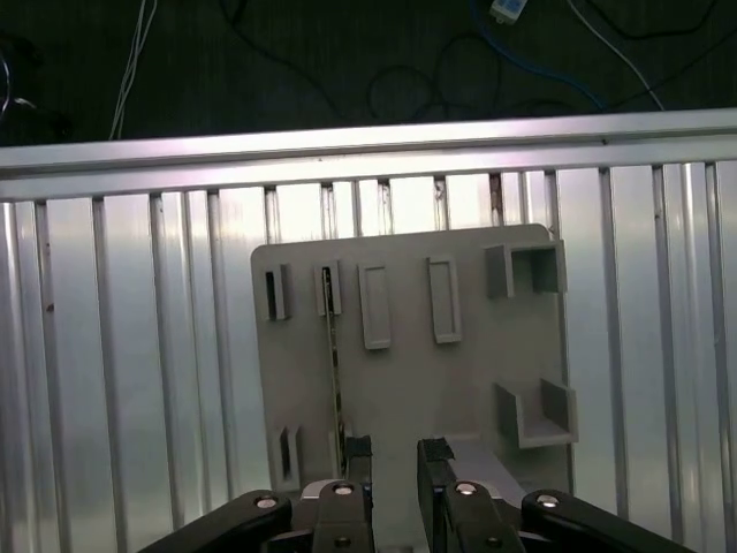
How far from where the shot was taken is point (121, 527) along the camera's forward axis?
316 millimetres

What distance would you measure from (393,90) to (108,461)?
3.443ft

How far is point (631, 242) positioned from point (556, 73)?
101.4cm

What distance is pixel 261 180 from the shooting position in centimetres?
31.7

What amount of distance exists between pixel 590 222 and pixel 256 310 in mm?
243

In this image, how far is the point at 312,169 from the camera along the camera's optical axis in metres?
0.32

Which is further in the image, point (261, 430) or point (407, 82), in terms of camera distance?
point (407, 82)

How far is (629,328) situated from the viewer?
1.069 ft

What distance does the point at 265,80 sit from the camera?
112.8 centimetres

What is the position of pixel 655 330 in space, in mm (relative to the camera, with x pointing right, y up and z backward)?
(208, -35, -326)

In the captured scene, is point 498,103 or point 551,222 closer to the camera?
point 551,222

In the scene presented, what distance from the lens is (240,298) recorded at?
31.6cm

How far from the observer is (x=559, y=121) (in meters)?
0.32

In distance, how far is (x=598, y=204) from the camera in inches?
12.76

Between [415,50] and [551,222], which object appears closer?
[551,222]

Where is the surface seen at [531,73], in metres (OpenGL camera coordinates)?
(0.416, 0.532, -1.151)

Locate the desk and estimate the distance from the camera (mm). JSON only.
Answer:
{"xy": [115, 346], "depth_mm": 314}

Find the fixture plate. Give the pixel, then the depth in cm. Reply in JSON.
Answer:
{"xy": [404, 391], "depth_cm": 31.2}

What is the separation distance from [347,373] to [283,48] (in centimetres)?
106.0
